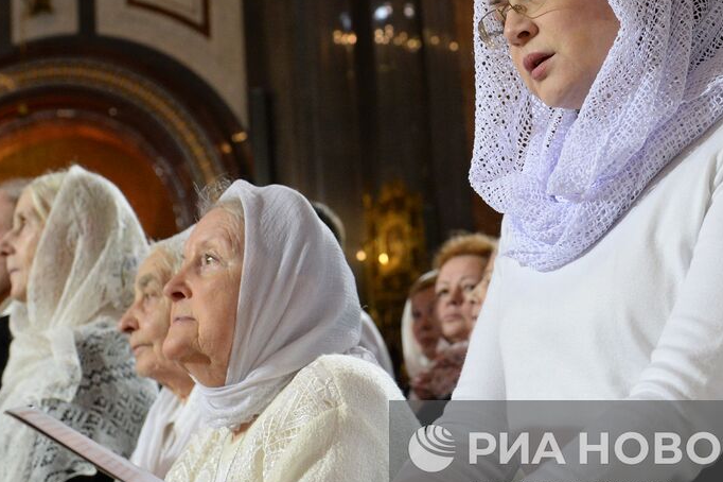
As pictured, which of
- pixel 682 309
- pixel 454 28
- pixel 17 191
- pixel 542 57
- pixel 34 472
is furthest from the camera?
pixel 454 28

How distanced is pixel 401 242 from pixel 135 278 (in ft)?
13.7

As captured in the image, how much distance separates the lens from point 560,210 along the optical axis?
1829 mm

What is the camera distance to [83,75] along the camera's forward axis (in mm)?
8875

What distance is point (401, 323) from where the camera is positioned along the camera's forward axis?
7276 millimetres

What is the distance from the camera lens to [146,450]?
3265mm

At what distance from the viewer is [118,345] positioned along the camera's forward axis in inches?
134

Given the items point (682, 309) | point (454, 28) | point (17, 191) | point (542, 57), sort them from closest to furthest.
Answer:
point (682, 309), point (542, 57), point (17, 191), point (454, 28)

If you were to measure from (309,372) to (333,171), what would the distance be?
553 cm

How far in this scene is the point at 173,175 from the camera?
856cm

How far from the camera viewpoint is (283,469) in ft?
7.48

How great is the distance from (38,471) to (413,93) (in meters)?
5.16

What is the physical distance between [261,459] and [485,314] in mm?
562

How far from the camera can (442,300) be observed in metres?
4.31

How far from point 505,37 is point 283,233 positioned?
2.35 ft

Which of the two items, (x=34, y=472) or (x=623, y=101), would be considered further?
(x=34, y=472)

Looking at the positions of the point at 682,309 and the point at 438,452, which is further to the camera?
the point at 438,452

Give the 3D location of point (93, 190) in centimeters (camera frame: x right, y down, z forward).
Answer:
(-68, -13, 359)

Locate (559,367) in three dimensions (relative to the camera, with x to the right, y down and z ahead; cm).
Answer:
(24, 16, 174)

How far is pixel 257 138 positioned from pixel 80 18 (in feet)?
5.38

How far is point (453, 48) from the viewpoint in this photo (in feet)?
26.5

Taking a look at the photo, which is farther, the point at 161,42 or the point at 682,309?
the point at 161,42

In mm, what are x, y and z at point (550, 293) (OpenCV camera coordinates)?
(242, 67, 1799)
